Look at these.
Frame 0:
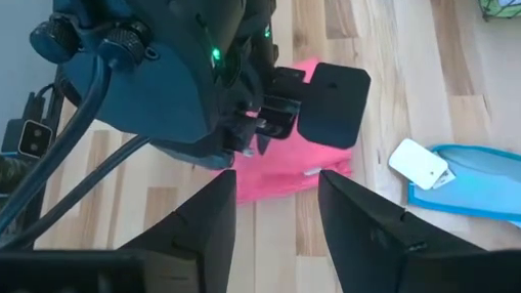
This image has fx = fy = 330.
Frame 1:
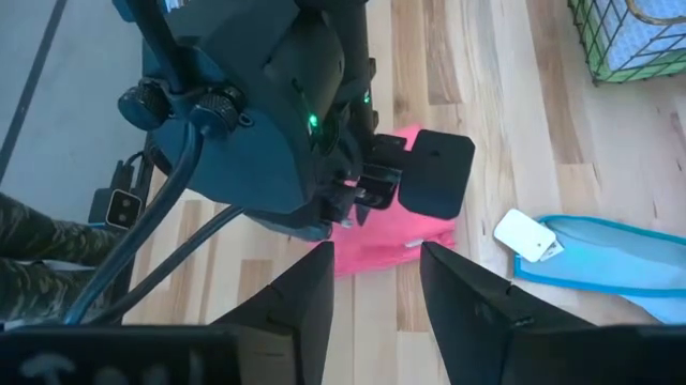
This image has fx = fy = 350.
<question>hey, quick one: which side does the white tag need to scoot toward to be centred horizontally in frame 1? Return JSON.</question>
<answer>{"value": "left"}</answer>
